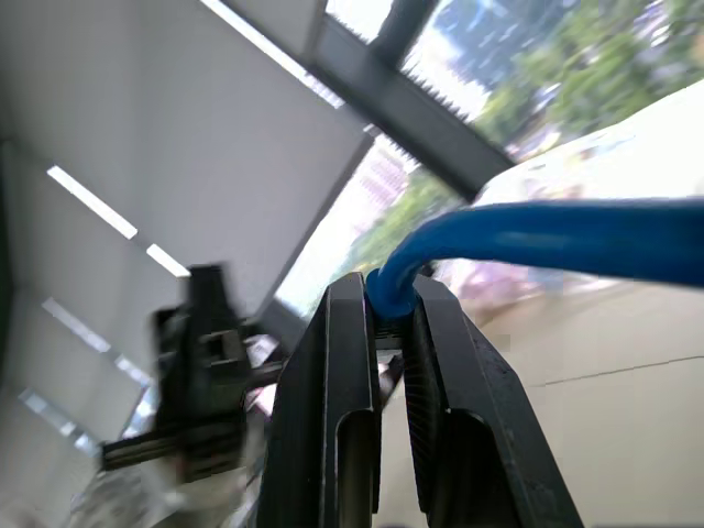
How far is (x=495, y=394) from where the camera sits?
6.3cm

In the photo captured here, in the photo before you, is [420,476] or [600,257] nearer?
[600,257]

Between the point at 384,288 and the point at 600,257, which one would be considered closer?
the point at 600,257

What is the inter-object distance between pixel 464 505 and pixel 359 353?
0.027 m

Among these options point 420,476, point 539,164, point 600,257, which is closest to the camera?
point 600,257

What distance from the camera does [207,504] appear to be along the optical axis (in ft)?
0.830

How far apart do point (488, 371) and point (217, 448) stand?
18.9cm

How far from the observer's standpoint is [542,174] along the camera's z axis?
0.544 meters

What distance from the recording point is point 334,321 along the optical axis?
2.94 inches

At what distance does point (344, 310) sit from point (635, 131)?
1.561ft

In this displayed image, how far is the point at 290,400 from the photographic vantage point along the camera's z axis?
0.063 metres

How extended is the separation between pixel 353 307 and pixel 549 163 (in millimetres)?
558

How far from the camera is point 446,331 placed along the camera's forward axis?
7.3 centimetres

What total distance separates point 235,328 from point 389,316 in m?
0.124

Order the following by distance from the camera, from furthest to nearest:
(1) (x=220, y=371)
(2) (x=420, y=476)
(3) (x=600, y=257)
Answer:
(1) (x=220, y=371), (2) (x=420, y=476), (3) (x=600, y=257)

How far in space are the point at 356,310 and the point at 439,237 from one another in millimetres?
24

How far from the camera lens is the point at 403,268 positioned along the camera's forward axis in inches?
2.69

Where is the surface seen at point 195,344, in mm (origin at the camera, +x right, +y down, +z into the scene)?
(-63, 34, 186)

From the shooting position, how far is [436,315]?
0.076m

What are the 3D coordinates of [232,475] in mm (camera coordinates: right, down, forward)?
(-61, 116, 239)

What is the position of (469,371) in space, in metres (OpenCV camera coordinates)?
(0.019, 0.016, 0.066)

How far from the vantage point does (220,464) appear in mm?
226
